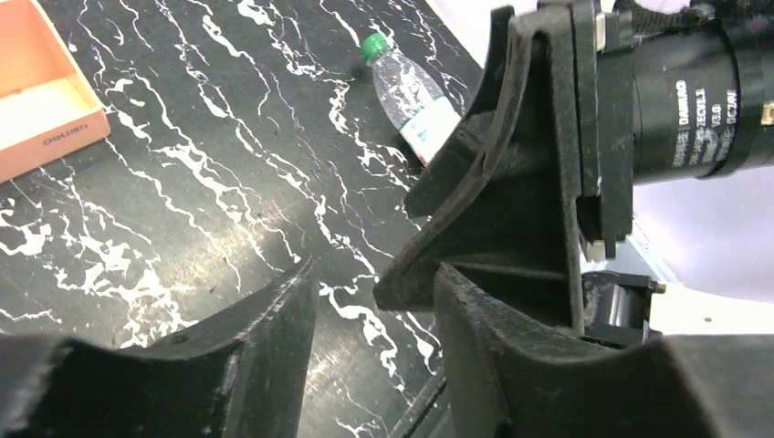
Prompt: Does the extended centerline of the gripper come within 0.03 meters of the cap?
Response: No.

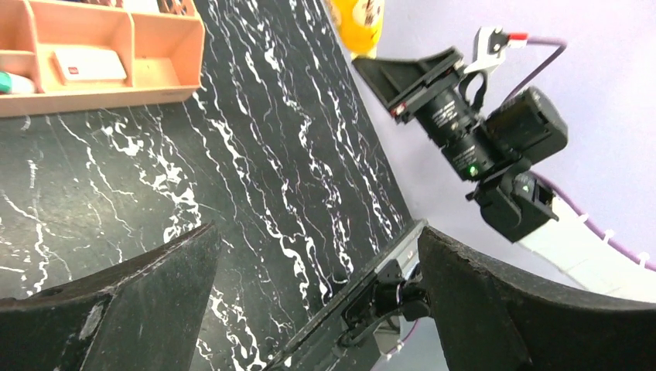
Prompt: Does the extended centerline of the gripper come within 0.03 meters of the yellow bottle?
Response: No.

